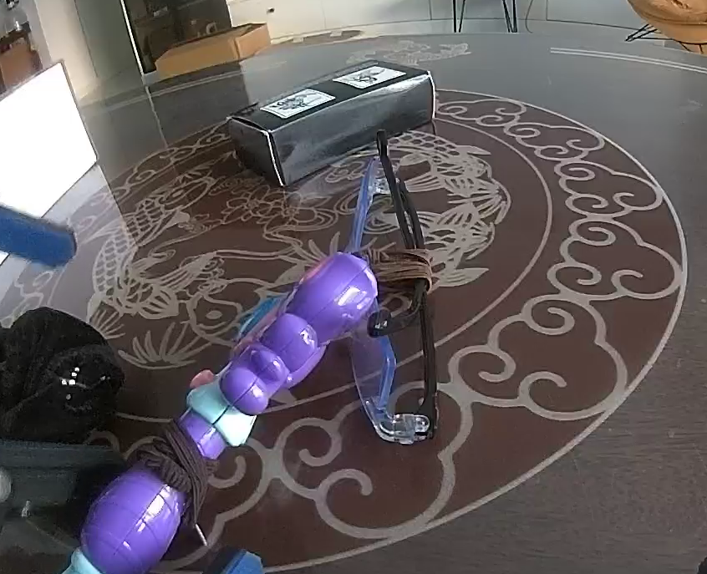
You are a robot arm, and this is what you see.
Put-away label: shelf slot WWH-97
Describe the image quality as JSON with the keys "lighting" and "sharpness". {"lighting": "bright indoor light with reflections on the shiny surfaces", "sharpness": "slightly soft and grainy"}
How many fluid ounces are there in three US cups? Three US cups equal 24 US fluid ounces.
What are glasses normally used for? Helping people see clearly
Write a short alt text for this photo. A purple toy-like object, a pair of glasses and a box rest on a dark table decorated with a round fish and cloud pattern.
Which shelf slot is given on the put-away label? WWH-97
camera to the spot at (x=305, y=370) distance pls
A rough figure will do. About 141 millimeters
